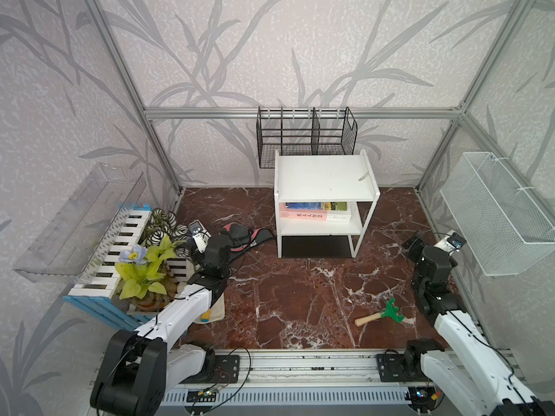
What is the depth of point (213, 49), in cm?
82.1
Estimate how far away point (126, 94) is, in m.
0.89
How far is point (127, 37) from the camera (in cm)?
78.8
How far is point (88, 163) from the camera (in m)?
0.73
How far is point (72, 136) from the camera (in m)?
0.68
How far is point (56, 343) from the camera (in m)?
0.63
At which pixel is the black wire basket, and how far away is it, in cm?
(285, 129), 104.4 cm
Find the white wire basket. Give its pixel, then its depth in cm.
(495, 232), 80.4 cm
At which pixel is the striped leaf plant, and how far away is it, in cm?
(161, 224), 78.2 cm
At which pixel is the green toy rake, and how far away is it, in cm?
(391, 311), 86.1 cm
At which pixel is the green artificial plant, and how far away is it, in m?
(138, 267), 0.725 m
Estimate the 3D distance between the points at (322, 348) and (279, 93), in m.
0.88
